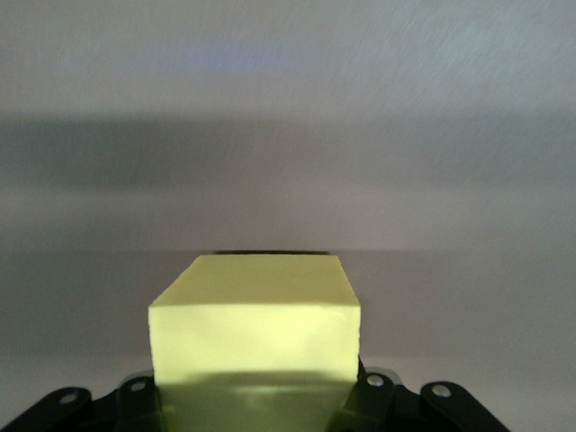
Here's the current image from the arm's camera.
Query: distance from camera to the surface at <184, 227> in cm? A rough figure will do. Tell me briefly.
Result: Depth: 16 cm.
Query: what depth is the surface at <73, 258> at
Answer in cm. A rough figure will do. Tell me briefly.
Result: 17 cm.
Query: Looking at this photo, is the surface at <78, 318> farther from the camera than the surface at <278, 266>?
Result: Yep.
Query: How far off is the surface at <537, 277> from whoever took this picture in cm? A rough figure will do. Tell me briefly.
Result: Depth: 17 cm.
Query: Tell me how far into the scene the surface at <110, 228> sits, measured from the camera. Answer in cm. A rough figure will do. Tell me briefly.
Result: It's about 16 cm away.
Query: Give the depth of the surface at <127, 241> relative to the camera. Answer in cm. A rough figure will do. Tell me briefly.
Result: 17 cm from the camera.
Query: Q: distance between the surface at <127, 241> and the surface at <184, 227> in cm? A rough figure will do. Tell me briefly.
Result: Around 3 cm.
